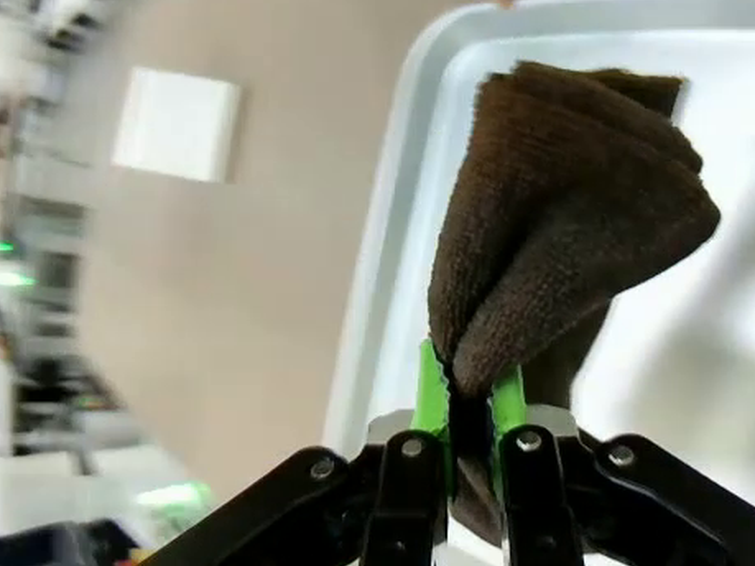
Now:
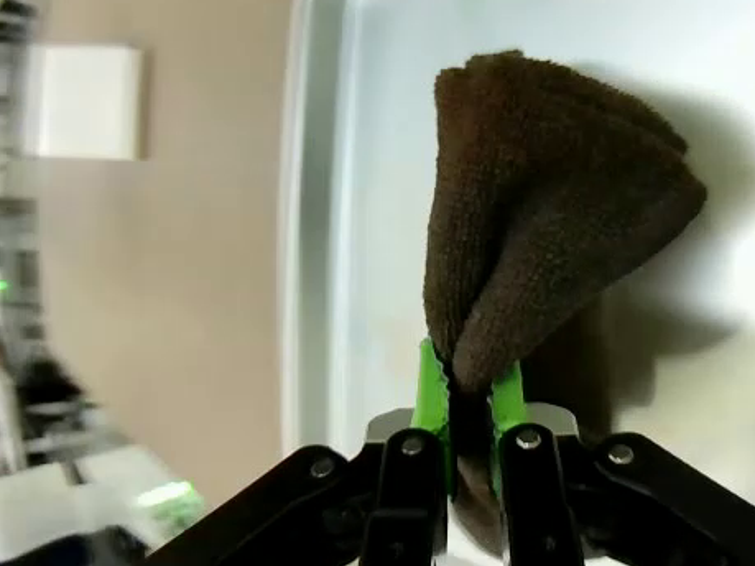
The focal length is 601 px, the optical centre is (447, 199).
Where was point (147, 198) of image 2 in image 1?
[223, 218]
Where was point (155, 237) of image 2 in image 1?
[226, 254]
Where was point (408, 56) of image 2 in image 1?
hidden
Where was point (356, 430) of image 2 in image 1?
hidden
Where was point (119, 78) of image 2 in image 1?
[216, 109]
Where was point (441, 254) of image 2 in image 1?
moved
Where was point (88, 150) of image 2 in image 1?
[174, 166]
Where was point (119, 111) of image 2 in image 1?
[209, 136]
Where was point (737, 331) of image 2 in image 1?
[730, 363]
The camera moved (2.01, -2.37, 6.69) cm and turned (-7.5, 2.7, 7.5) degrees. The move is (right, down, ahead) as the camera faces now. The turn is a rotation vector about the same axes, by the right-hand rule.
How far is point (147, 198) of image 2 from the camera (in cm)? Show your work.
In image 1: (223, 218)
Lens distortion: too large to triangulate
Depth ≈ 50.4 cm
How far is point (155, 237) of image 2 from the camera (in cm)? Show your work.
In image 1: (226, 254)
Lens distortion: too large to triangulate
Depth ≈ 49.6 cm
